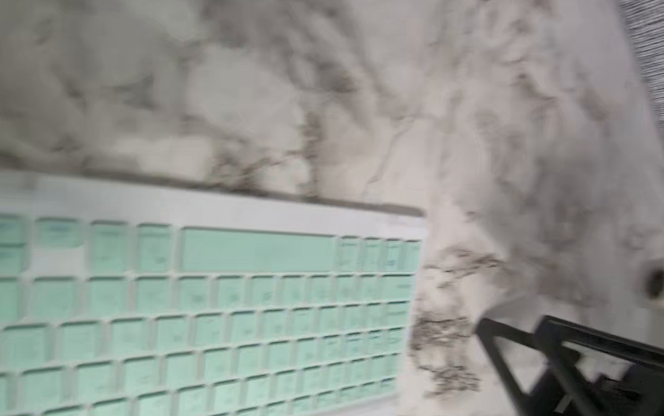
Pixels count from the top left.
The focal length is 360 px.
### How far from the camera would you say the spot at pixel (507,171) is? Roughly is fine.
The spot at pixel (507,171) is at a depth of 30 centimetres.

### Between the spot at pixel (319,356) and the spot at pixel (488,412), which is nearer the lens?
Of the two, the spot at pixel (488,412) and the spot at pixel (319,356), the one nearest the camera is the spot at pixel (319,356).

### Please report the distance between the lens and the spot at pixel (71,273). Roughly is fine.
The scene depth at the spot at pixel (71,273) is 13 centimetres.

